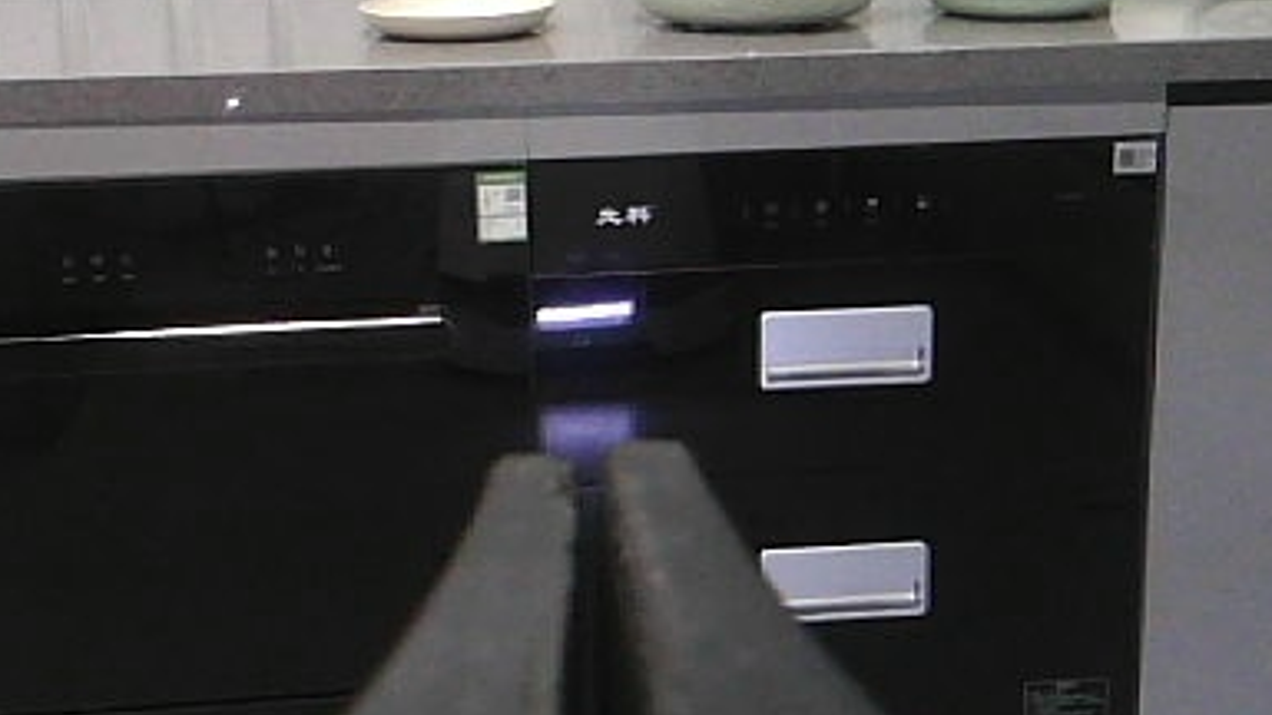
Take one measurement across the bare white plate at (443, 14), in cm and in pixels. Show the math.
Actual size ~ 17.5 cm
Edges: (366, 14), (548, 14)
Size in pixels = 548 - 366 = 182 px
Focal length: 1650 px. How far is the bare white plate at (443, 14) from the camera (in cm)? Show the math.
Distance from the camera = focal length * actual size / size in pixels = 1650 * 17.5 / 182 = 158.7 cm
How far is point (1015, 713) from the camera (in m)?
1.621
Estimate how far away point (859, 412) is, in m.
1.534
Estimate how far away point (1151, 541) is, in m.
1.588
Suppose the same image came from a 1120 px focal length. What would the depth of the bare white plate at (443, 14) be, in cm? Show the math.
Distance from the camera = focal length * actual size / size in pixels = 1120 * 17.5 / 182 = 107.7 cm
